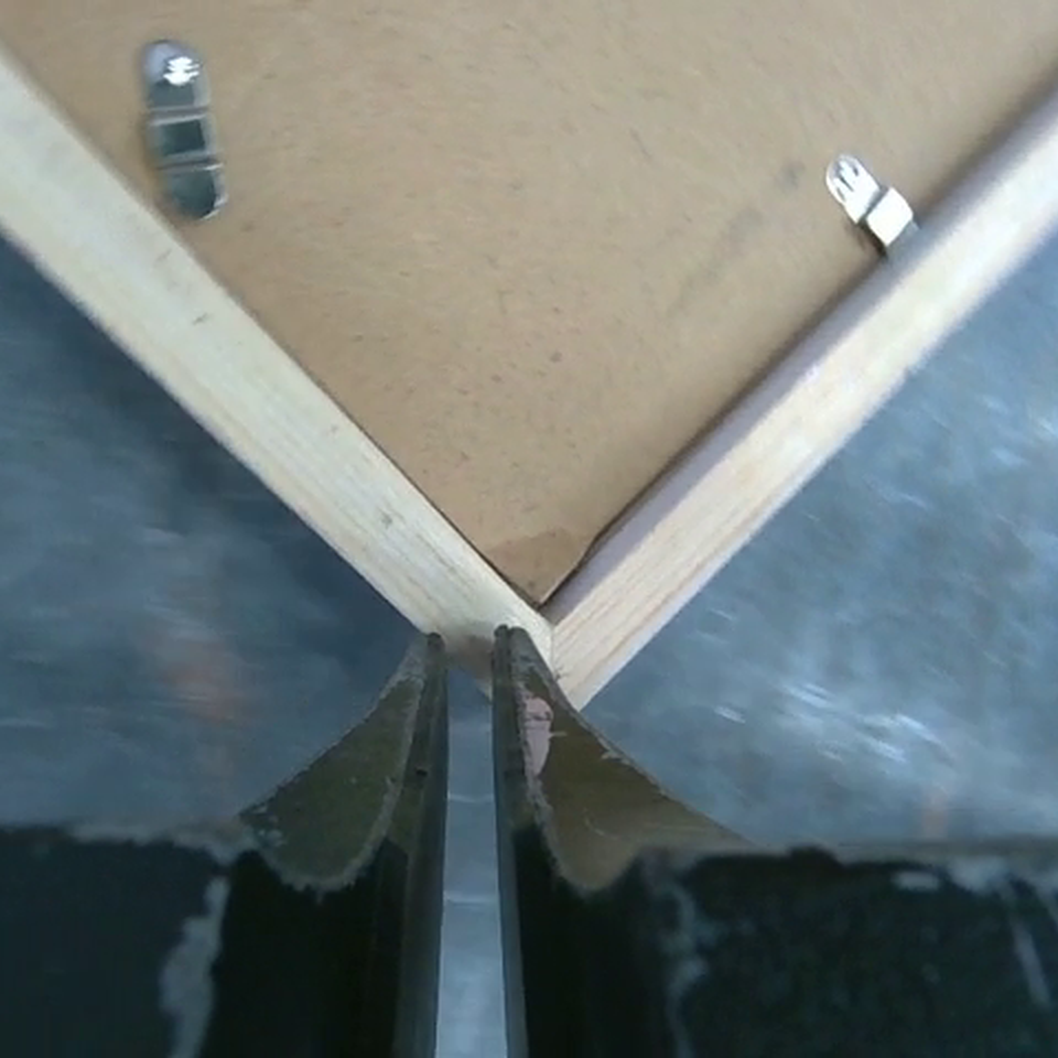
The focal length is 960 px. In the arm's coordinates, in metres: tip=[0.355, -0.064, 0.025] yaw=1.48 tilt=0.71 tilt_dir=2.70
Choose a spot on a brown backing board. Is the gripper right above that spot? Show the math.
Brown backing board: pixel (527, 236)
Spot straight below the gripper: (437, 613)
Offset right in the picture ≈ 0.015 m
Offset up in the picture ≈ 0.064 m
Picture right, in the arm's axes = (cos(yaw), sin(yaw)) = (cos(1.48), sin(1.48)) = (0.091, 0.996)
Picture up, in the arm's axes = (-sin(yaw), cos(yaw)) = (-0.996, 0.091)
Move = offset right · picture right + offset up · picture up = 0.015 · (0.091, 0.996) + 0.064 · (-0.996, 0.091) = (-0.062, 0.021) m
New position = tip + move = (0.355, -0.064) + (-0.062, 0.021) = (0.293, -0.043) m
Distance to move = √((-0.062)² + 0.021²) = 0.065 m
Lined up (within 0.02 m)? 0.065 ≥ 0.02, so no
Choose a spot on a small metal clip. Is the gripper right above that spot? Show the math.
Small metal clip: pixel (873, 203)
Spot straight below the gripper: (437, 613)
Offset right in the picture ≈ 0.082 m
Offset up in the picture ≈ 0.071 m
Picture right, in the arm's axes = (cos(yaw), sin(yaw)) = (cos(1.48), sin(1.48)) = (0.091, 0.996)
Picture up, in the arm's axes = (-sin(yaw), cos(yaw)) = (-0.996, 0.091)
Move = offset right · picture right + offset up · picture up = 0.082 · (0.091, 0.996) + 0.071 · (-0.996, 0.091) = (-0.063, 0.088) m
New position = tip + move = (0.355, -0.064) + (-0.063, 0.088) = (0.292, 0.024) m
Distance to move = √((-0.063)² + 0.088²) = 0.108 m
Lined up (within 0.02 m)? 0.108 ≥ 0.02, so no
